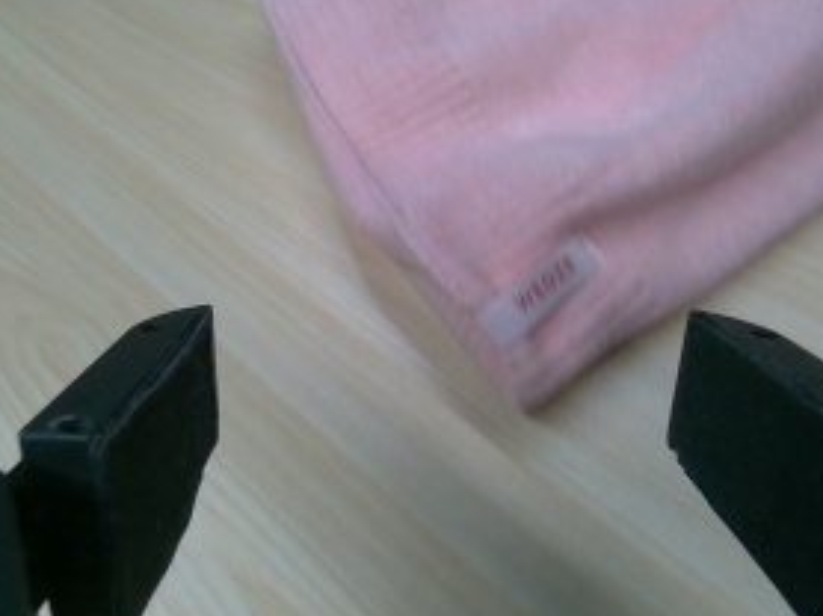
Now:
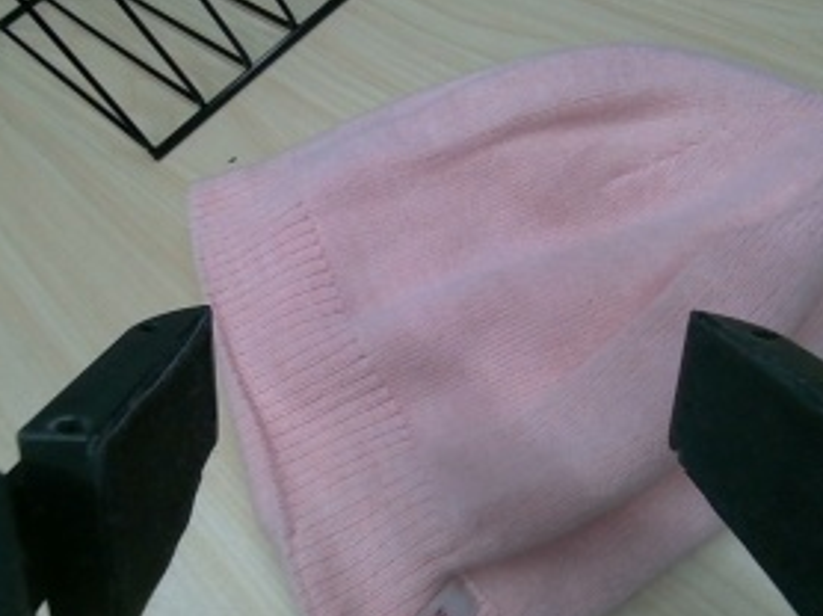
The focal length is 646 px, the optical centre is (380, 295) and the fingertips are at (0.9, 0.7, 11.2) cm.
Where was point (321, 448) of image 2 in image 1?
[417, 158]
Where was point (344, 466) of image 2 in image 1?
[443, 165]
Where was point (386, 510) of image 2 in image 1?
[498, 179]
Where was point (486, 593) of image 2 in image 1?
[605, 250]
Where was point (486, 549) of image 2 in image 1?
[615, 194]
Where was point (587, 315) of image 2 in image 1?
[679, 20]
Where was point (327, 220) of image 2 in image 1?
out of view
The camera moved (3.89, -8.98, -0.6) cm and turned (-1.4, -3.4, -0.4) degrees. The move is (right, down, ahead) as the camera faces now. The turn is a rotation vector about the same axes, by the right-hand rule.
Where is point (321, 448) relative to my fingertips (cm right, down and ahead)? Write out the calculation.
Match in image 1: (417, 158)
Lens distortion: small
Without the rotation = (417, 158) rotated by (1.4, 3.4, 0.4) degrees = (457, 141)
Disparity in y = 141 - 448 = -307 px
Pixels from centre = 141 - 295 = -154 px
Depth = (focal length * move down - pixels from centre * move ahead) / disparity = (646 * (-8.98) - (-154) * (-0.6)) / (-307) = (-5801.08 - 92.4) / (-307) = -5893.48 / (-307) = 19.2 cm
Right of the camera = (x - centre x) * depth / focal length = (321 - 380) * 19.2 / 646 = -1.8 cm
Down from the camera = (y - centre y) * depth / focal length = (448 - 295) * 19.2 / 646 = 4.5 cm
Offset = (right, down, depth) - fingertips = (-1.8, 4.5, 19.2) - (0.9, 0.7, 11.2) = (-2.7, 3.8, 8.0) cm
Is that point where the fingertips would close? no
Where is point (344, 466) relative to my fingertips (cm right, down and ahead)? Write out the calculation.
Match in image 1: (443, 165)
Lens distortion: small
Without the rotation = (443, 165) rotated by (1.4, 3.4, 0.4) degrees = (483, 148)
Disparity in y = 148 - 466 = -318 px
Pixels from centre = 148 - 295 = -147 px
Depth = (focal length * move down - pixels from centre * move ahead) / disparity = (646 * (-8.98) - (-147) * (-0.6)) / (-318) = (-5801.08 - 88.2) / (-318) = -5889.28 / (-318) = 18.5 cm
Right of the camera = (x - centre x) * depth / focal length = (344 - 380) * 18.5 / 646 = -1.0 cm
Down from the camera = (y - centre y) * depth / focal length = (466 - 295) * 18.5 / 646 = 4.9 cm
Offset = (right, down, depth) - fingertips = (-1.0, 4.9, 18.5) - (0.9, 0.7, 11.2) = (-1.9, 4.2, 7.3) cm
Is that point where the fingertips would close? no
